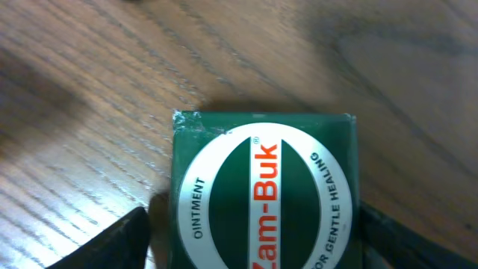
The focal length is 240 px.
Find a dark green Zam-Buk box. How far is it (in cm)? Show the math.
Location: (264, 184)
Endpoints: (171, 190), (358, 190)
Size in pixels = 358 - 171 = 187 px
Real size ≈ 6.1 cm
Depth = focal length × real size / size in pixels = 240 × 6.1 / 187 = 7.8 cm
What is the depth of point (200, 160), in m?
0.079
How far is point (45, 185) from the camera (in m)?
0.099
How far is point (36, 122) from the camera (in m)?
0.100
